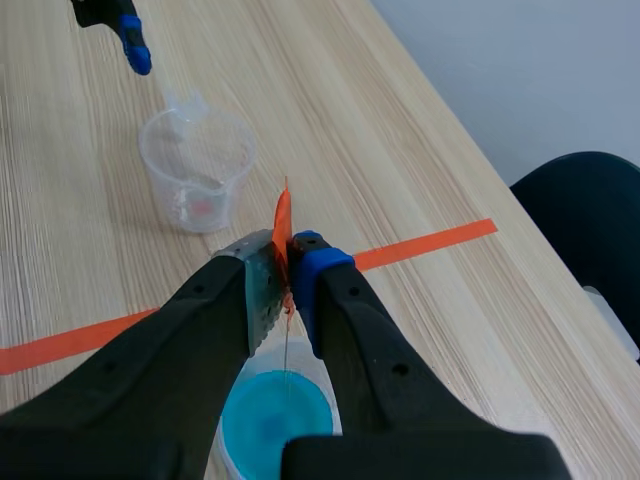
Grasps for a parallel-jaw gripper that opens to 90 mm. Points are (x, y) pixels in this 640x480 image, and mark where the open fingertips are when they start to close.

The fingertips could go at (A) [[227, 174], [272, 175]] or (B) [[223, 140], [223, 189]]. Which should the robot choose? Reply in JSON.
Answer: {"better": "A", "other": "too_narrow"}

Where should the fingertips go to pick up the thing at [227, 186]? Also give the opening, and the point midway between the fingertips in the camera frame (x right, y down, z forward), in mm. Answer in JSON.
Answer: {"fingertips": [[221, 162], [274, 177]], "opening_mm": 50, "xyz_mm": [-71, -62, 358]}

